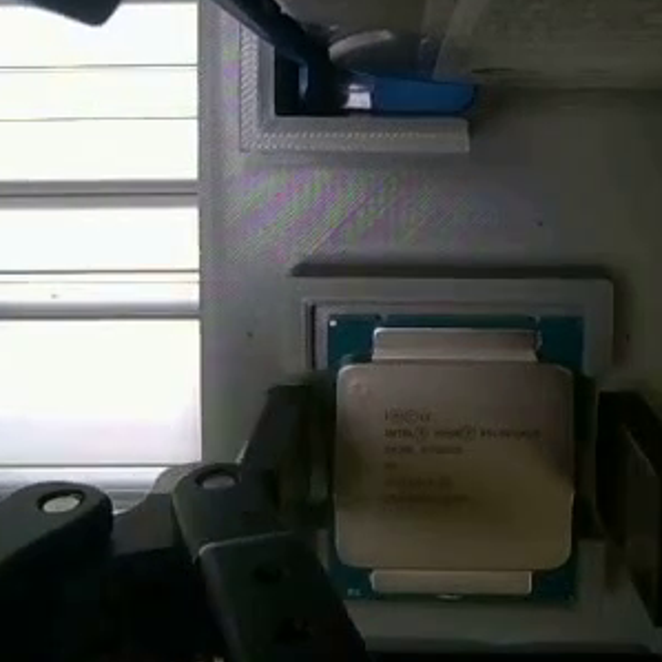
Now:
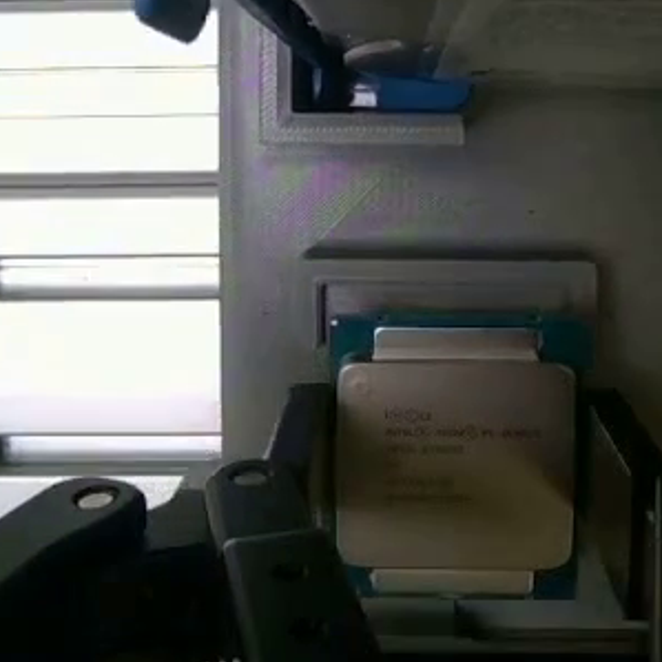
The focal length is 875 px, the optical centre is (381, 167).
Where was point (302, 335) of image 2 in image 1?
[289, 358]
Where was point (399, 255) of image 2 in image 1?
[396, 271]
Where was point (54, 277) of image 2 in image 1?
[20, 294]
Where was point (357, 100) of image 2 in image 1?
[350, 102]
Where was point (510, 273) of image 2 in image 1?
[517, 291]
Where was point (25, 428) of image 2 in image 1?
out of view
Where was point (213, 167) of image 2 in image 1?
[192, 175]
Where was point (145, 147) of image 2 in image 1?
[118, 152]
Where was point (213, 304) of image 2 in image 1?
[193, 324]
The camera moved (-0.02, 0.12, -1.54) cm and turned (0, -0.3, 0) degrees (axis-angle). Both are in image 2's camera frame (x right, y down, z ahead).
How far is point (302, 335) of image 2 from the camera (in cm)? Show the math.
Same point in image 1: (289, 358)
Lens distortion: small
Corrected for the turn = (289, 358) rotated by (0, 0.3, 0) degrees = (294, 358)
Disparity in y = 358 - 335 = 23 px
Pixels from centre = 358 - 167 = 191 px
Depth = (focal length * move down - pixels from centre * move ahead) / disparity = (875 * 0.12 - 191 * (-1.54)) / 23 = (105 - (-294.14)) / 23 = 399.14 / 23 = 17.4 cm
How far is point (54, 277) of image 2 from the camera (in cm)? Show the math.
Same point in image 1: (20, 294)
Lens distortion: small
Corrected for the turn = (20, 294) rotated by (0, 0.3, 0) degrees = (25, 294)
Disparity in x = 25 - 54 = -29 px
Pixels from centre = 25 - 381 = -356 px
Depth = (focal length * move right - pixels from centre * move ahead) / disparity = (875 * (-0.02) - (-356) * (-1.54)) / (-29) = (-17.5 - 548.24) / (-29) = -565.74 / (-29) = 19.5 cm
